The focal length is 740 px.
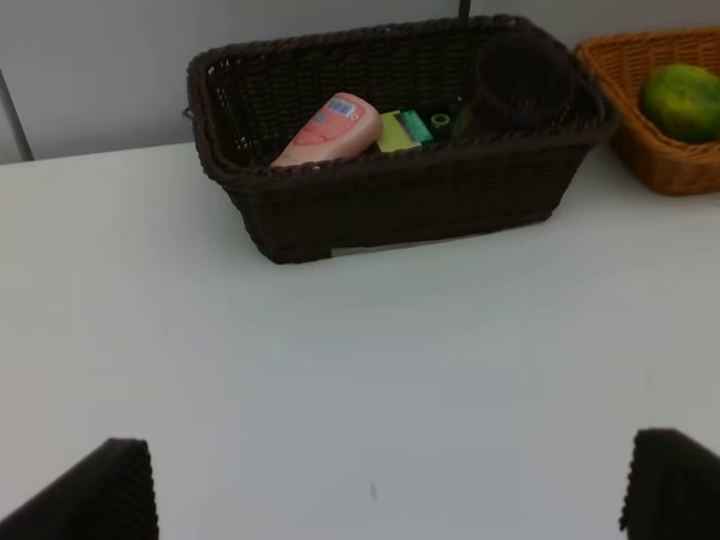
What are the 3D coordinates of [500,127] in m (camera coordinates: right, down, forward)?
(0.103, -0.104, 0.547)

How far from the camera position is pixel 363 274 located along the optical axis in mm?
551

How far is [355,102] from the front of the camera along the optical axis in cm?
58.0

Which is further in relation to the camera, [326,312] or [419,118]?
[419,118]

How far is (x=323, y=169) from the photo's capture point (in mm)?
486

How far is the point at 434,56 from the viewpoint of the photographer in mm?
643

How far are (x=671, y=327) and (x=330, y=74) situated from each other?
1.108 ft

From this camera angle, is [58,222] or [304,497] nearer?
[304,497]

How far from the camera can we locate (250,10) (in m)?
0.634

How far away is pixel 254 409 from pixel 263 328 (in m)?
0.067

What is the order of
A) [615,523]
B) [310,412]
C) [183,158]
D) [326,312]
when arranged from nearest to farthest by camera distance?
1. [615,523]
2. [310,412]
3. [326,312]
4. [183,158]

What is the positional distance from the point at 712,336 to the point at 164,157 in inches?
18.07

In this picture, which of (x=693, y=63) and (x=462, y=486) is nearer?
(x=462, y=486)

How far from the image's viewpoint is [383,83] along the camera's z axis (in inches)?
25.43

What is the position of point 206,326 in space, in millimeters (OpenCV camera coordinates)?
(-106, 39, 515)

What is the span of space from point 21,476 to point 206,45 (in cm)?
38.4

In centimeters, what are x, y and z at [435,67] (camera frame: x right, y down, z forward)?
(6.5, -17.5, 64.8)

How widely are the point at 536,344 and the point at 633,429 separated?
0.082 m

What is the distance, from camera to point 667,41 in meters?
0.688

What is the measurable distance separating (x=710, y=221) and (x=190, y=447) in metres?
0.432

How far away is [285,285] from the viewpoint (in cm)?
54.3

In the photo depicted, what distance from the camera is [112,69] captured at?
2.114 feet

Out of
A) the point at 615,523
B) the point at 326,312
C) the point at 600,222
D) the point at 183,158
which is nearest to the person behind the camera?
the point at 615,523
